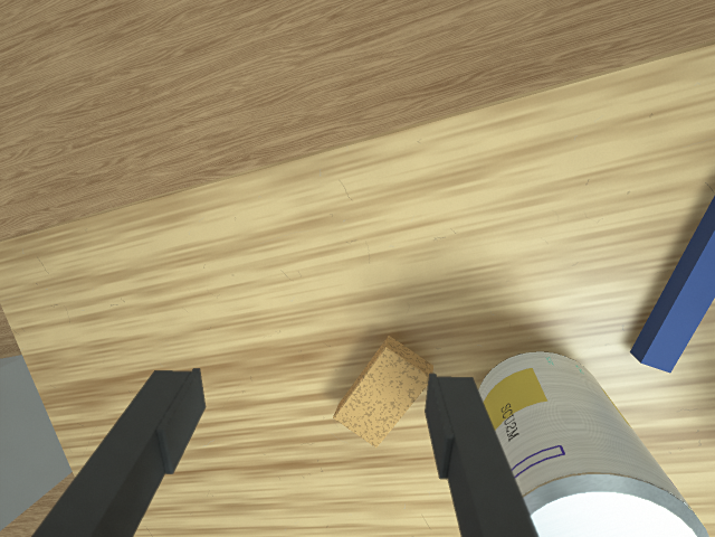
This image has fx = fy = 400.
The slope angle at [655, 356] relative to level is 0°.
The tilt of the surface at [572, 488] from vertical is 46°.
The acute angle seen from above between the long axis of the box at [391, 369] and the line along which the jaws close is 59°.
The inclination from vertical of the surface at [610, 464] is 0°.
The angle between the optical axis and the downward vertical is 18°.
